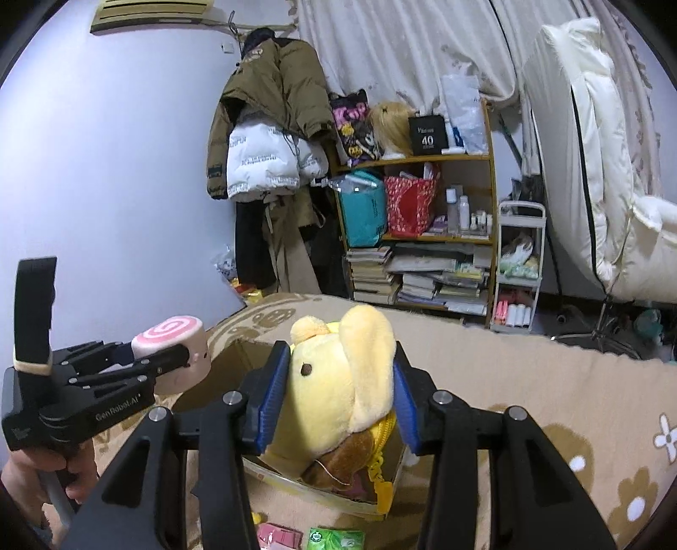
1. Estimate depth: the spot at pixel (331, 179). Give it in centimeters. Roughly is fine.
It's about 107 cm away.
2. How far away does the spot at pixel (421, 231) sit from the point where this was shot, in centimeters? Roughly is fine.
Its depth is about 103 cm.
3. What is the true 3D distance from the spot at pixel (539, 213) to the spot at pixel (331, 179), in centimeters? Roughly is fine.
About 85 cm apart.
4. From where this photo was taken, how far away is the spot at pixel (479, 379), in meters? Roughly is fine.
Approximately 0.33 m.
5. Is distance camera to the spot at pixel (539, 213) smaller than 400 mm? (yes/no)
No
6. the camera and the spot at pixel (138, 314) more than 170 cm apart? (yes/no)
No
